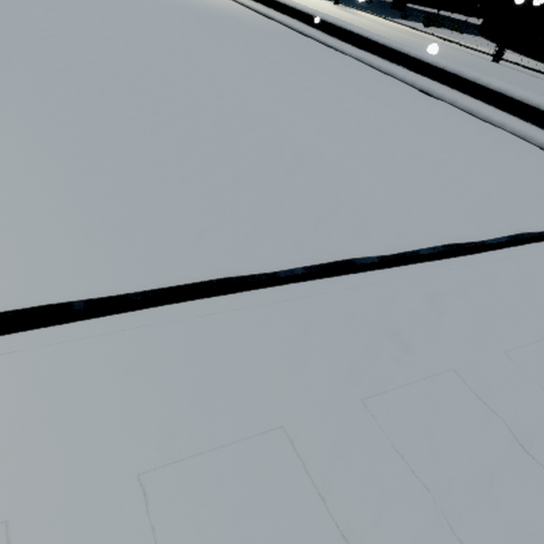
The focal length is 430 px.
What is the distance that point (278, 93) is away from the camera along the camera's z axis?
3.87 metres

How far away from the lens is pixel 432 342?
5.64ft

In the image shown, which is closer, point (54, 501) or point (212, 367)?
point (54, 501)

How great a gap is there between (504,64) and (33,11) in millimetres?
7953

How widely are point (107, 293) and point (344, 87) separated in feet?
13.2

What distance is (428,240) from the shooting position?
2324 millimetres

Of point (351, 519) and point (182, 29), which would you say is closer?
point (351, 519)

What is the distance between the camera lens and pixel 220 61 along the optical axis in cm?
436

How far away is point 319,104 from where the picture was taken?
12.8 feet

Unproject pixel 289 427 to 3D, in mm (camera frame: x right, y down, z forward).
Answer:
(42, 433, 1268)

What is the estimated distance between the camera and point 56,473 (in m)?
1.00

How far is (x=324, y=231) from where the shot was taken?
214 centimetres

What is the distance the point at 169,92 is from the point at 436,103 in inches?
124

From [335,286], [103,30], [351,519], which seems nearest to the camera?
[351,519]

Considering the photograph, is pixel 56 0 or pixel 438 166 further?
pixel 56 0

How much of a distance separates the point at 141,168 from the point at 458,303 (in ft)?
5.43

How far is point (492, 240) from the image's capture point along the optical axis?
9.74 ft

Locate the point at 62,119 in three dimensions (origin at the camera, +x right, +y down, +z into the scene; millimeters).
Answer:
(-1274, -929, 2444)

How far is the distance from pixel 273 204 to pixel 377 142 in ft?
5.11

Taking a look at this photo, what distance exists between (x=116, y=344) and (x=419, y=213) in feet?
6.18

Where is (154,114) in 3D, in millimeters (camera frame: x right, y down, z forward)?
(-813, -1091, 2831)

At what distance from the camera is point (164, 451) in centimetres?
111

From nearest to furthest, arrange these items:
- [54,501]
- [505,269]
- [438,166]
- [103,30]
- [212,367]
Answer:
[54,501], [212,367], [505,269], [438,166], [103,30]
